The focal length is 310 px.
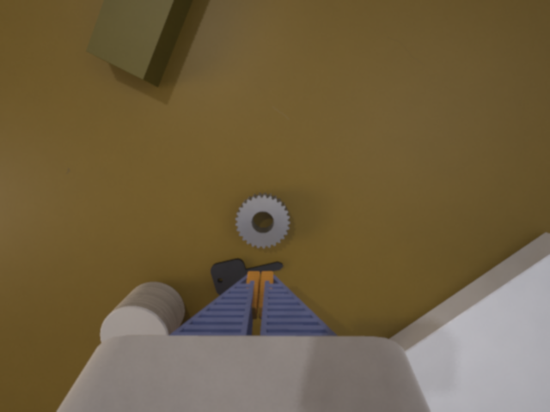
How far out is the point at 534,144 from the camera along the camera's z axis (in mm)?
211

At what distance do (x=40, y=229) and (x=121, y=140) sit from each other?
0.089 m

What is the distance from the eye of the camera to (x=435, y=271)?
22.7 centimetres

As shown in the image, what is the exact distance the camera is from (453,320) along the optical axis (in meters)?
0.212

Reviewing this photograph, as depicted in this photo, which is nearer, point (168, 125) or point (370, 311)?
point (168, 125)

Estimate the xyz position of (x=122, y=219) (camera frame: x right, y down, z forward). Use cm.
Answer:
(-10.9, 0.9, 21.8)

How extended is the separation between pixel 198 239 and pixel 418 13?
210 mm

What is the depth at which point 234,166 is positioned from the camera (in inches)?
8.35

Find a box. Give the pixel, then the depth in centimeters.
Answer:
(488, 340), 21.5 centimeters

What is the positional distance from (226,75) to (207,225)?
10.3cm

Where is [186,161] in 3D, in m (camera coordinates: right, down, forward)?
(-0.061, -0.031, 0.211)

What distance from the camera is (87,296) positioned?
22.9 cm

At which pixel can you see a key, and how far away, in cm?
[235, 272], 22.2 cm

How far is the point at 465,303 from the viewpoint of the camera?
21.7 cm

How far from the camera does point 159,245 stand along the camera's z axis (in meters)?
0.222

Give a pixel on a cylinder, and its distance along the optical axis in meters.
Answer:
(145, 312), 0.191 meters

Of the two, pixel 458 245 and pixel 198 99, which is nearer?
pixel 198 99

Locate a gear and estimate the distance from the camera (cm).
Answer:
[262, 233], 20.6 cm

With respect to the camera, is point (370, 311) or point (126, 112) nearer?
point (126, 112)

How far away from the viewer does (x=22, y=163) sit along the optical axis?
0.210 m

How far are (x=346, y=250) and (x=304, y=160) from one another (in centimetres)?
7.3
